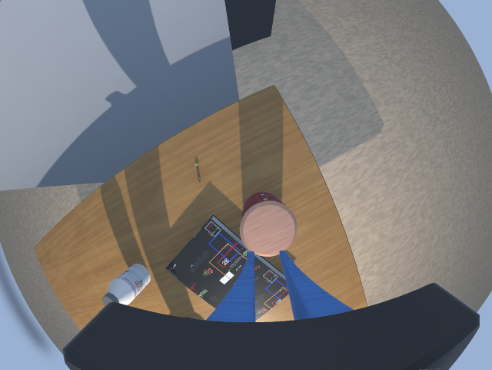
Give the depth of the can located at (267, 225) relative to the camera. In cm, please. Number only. 20.9
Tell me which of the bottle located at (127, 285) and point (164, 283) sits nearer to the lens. bottle located at (127, 285)
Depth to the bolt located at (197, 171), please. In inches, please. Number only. 12.8
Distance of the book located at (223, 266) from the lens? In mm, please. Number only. 310
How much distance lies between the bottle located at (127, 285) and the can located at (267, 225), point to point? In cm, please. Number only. 27.3
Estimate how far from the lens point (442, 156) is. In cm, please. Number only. 112.4
